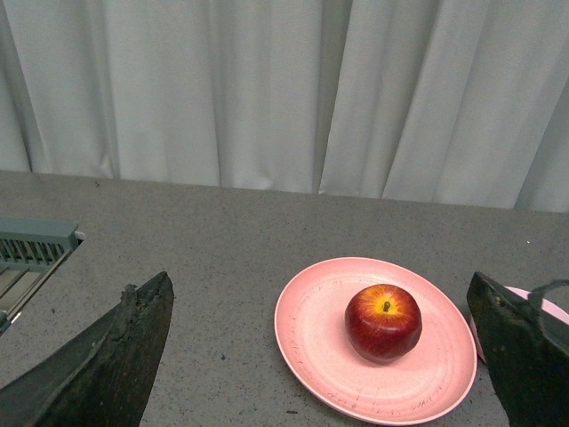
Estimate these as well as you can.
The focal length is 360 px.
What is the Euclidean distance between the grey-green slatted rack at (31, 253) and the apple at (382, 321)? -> ~58.2 cm
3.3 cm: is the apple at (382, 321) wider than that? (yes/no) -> yes
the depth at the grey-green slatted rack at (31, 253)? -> ~59.7 cm
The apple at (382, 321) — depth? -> ~35.9 cm
